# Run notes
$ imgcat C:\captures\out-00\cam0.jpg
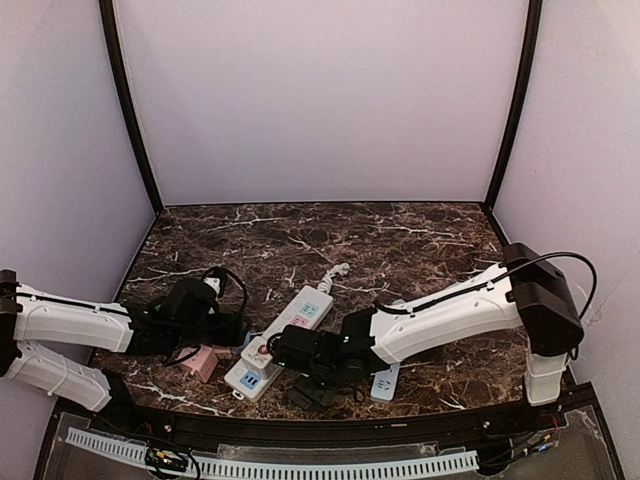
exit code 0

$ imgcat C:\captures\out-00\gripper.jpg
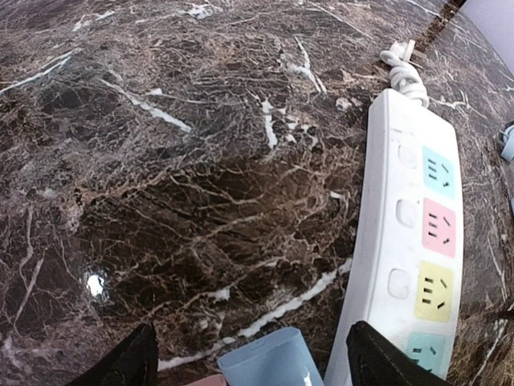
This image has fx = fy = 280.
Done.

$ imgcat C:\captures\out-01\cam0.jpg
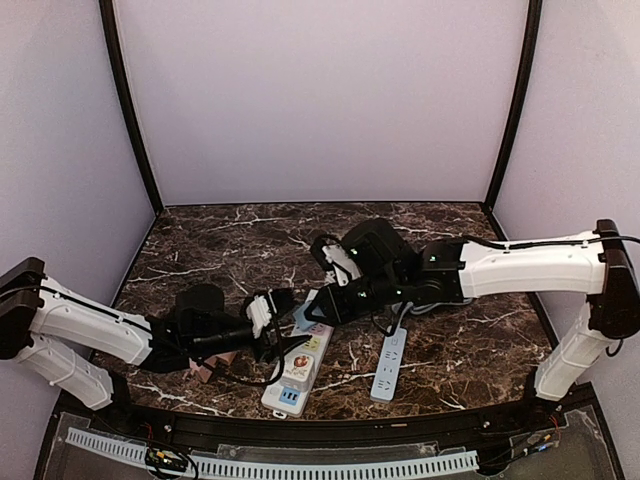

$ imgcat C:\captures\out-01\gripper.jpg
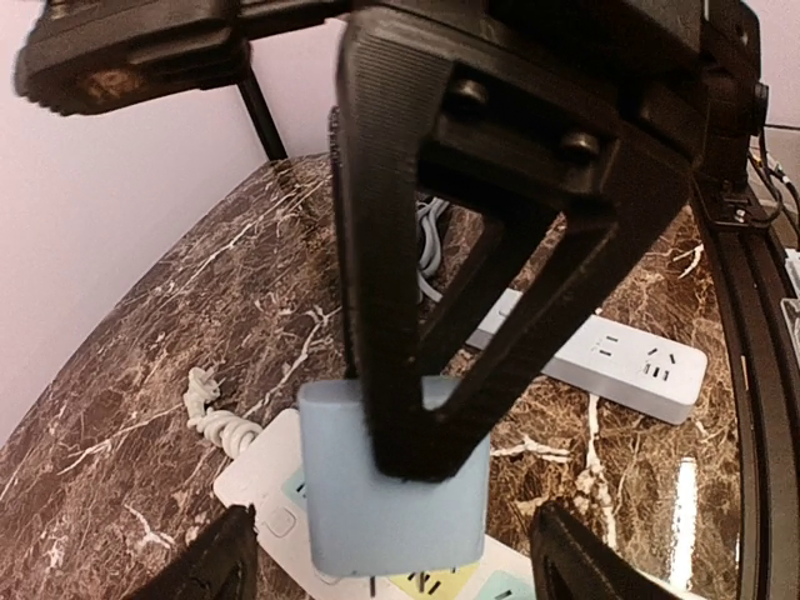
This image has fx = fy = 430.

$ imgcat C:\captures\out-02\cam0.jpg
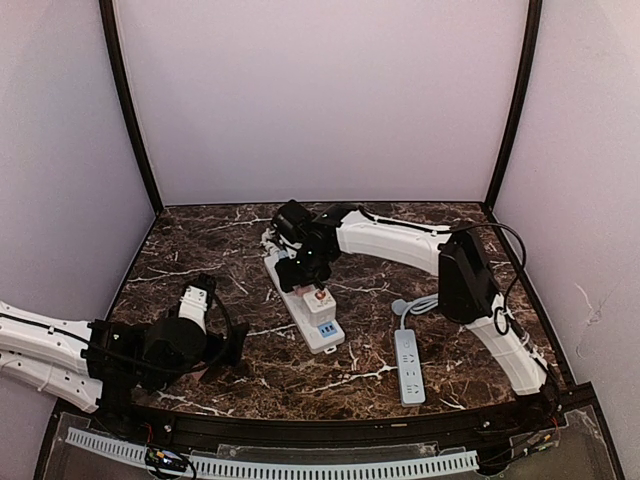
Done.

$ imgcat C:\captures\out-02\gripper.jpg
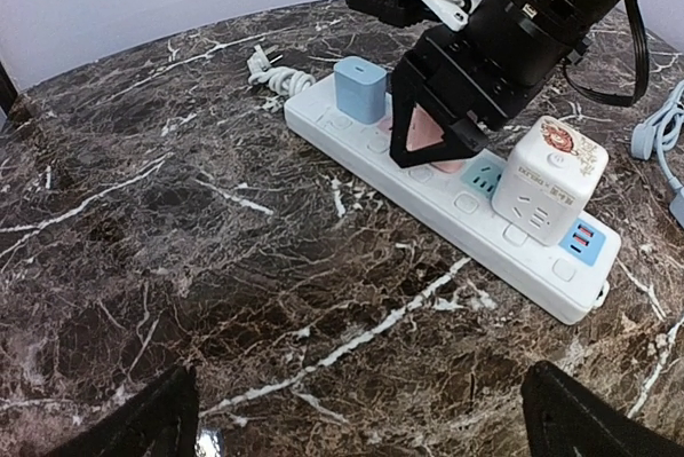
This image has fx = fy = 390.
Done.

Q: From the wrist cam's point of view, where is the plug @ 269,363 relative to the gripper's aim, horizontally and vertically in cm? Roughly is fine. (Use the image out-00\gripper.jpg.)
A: In its own frame, the gripper should go toward the plug @ 269,363 by 1 cm to the right and 3 cm down.
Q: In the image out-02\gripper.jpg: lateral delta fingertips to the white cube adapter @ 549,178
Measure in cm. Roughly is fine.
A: The left/right gap between the gripper fingers and the white cube adapter @ 549,178 measures 11 cm to the right.
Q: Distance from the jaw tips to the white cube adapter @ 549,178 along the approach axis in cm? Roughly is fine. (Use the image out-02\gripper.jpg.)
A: The remaining forward travel before the fingers are even with the white cube adapter @ 549,178 is 13 cm.
